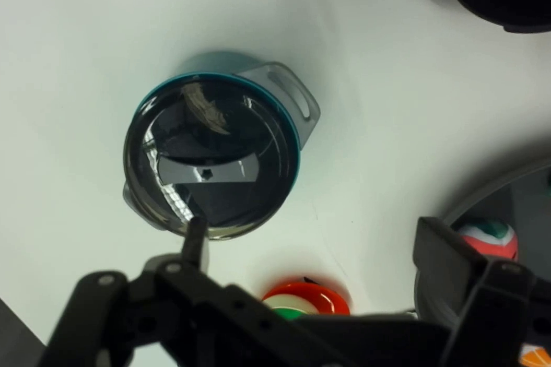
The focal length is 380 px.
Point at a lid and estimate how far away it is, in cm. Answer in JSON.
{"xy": [212, 152], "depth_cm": 24.0}
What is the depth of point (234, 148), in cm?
23.9
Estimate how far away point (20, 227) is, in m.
0.410
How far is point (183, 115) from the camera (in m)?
0.234
